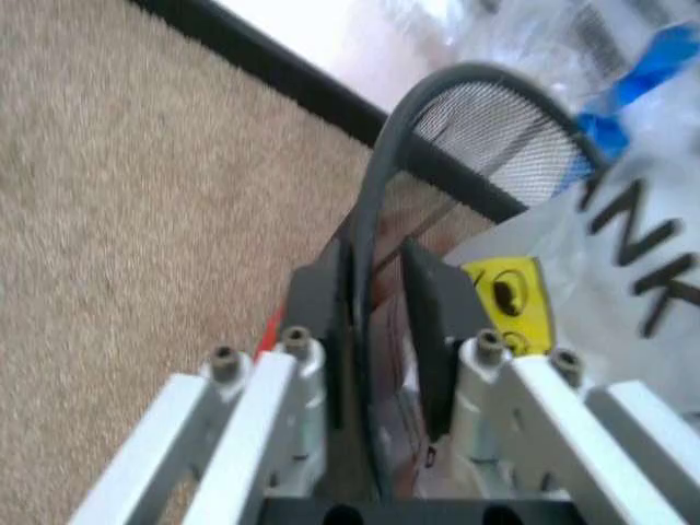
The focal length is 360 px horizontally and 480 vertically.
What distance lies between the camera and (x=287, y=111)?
0.445 m

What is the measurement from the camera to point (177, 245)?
0.346 metres

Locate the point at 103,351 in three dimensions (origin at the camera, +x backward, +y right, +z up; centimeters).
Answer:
(-29.6, -20.7, -5.5)

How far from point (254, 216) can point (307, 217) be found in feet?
0.210

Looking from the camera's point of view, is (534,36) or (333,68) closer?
(534,36)

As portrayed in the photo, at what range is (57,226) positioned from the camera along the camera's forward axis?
303mm

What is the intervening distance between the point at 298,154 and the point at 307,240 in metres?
0.084

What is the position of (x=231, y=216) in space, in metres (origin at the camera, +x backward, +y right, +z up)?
(-0.380, -0.126, 0.039)

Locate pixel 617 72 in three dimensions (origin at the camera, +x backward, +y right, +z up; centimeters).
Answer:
(-31.0, 23.5, 12.6)

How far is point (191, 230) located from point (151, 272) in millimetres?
50

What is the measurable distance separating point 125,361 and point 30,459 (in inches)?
2.98

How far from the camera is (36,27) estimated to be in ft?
1.097

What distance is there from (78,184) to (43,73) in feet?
0.290

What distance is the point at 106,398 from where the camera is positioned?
0.950 ft

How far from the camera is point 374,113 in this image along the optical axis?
45.5 cm

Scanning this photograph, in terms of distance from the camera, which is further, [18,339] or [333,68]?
[333,68]

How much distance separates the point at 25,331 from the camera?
0.275m

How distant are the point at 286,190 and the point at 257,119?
0.074 m

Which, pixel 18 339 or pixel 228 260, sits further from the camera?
pixel 228 260

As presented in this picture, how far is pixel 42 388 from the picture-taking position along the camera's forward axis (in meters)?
0.272

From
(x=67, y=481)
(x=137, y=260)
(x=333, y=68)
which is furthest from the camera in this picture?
(x=333, y=68)

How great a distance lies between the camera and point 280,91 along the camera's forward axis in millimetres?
442

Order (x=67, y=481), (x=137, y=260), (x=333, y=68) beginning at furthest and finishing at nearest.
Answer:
1. (x=333, y=68)
2. (x=137, y=260)
3. (x=67, y=481)
